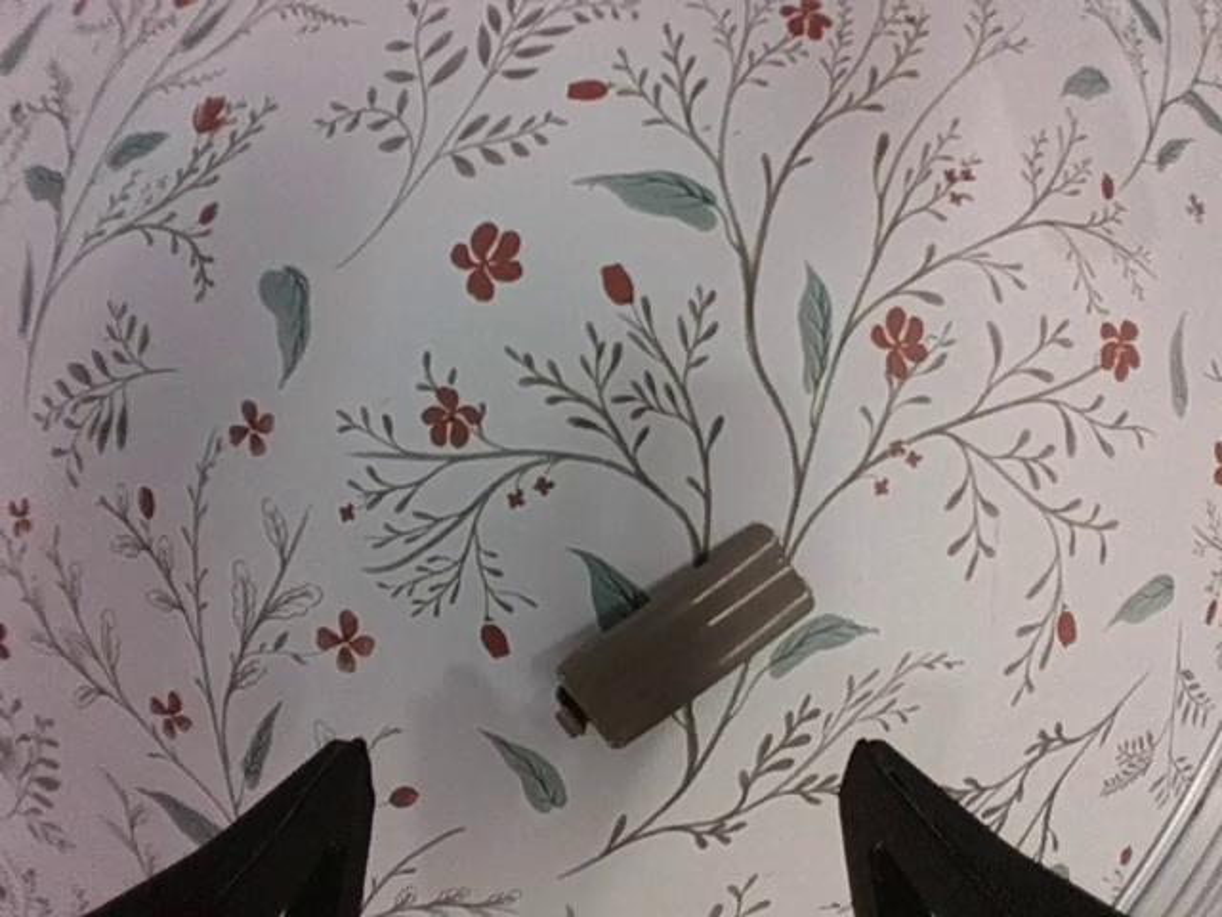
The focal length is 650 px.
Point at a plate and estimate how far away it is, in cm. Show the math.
Position in the image: (684, 633)
Opposite edges: (561, 723), (787, 560)
Size in the image = sqrt((787 - 561)^2 + (723 - 560)^2) = 279 px
Actual size ≈ 6.0 cm
Depth = focal length * actual size / size in the image = 650 * 6.0 / 279 = 14.0 cm
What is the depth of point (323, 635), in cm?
13.9
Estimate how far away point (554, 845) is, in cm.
14.0
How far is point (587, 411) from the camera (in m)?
0.139
